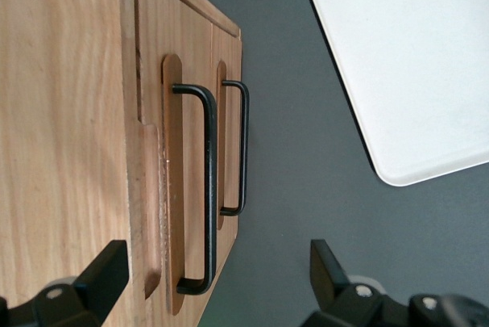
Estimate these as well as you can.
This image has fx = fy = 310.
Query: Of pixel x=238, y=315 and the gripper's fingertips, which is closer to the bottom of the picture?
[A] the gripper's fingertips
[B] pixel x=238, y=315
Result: [B] pixel x=238, y=315
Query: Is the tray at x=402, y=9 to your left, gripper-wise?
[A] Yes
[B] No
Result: [B] No
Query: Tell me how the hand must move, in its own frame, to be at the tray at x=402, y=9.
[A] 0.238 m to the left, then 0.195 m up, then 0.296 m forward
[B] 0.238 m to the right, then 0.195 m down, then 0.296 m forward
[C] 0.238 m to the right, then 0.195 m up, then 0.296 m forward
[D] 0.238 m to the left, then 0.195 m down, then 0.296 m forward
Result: [C] 0.238 m to the right, then 0.195 m up, then 0.296 m forward
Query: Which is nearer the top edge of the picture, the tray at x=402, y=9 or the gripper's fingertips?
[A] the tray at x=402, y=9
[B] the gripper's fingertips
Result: [A] the tray at x=402, y=9
